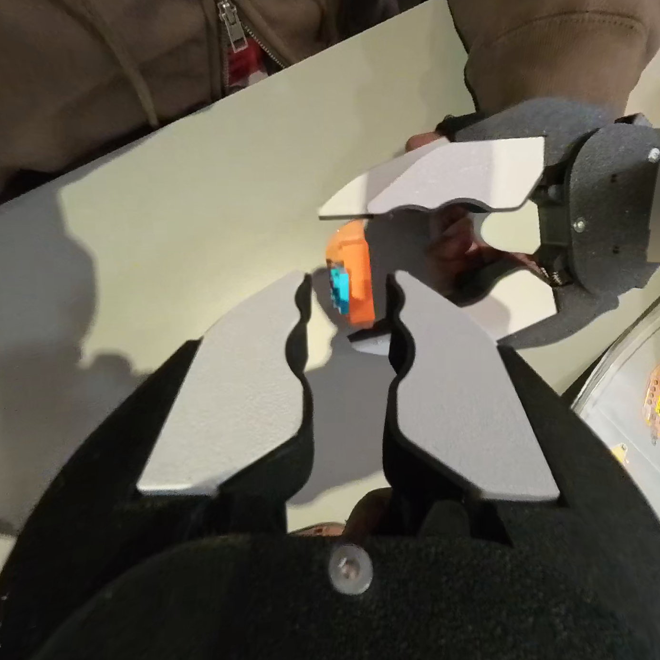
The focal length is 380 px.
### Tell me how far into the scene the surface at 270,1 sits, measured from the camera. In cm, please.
That's 23.2 centimetres.

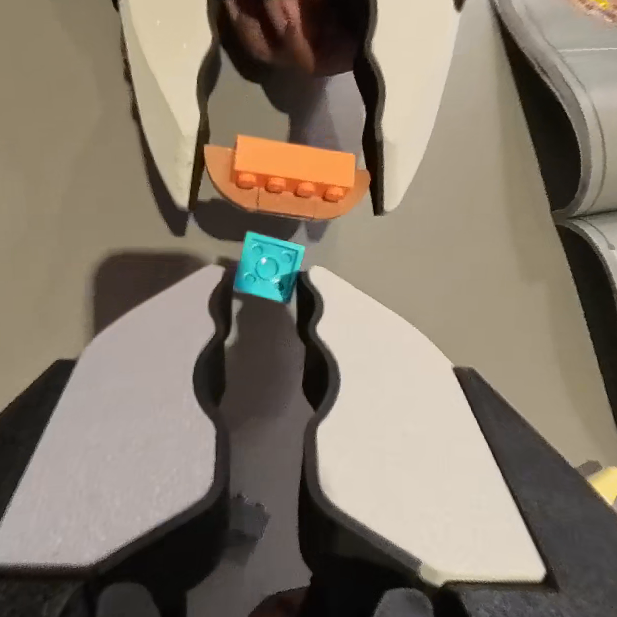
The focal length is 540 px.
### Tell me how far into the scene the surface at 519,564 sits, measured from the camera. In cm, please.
That's 6.7 centimetres.

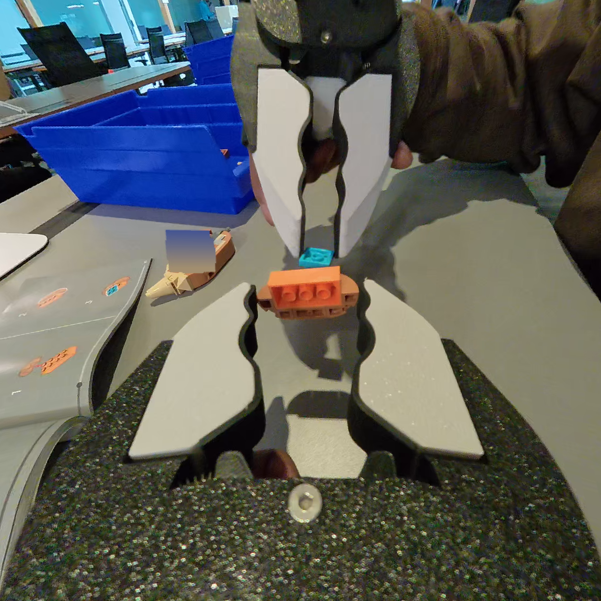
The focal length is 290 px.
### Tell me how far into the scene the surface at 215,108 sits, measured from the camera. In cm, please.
That's 47.2 centimetres.

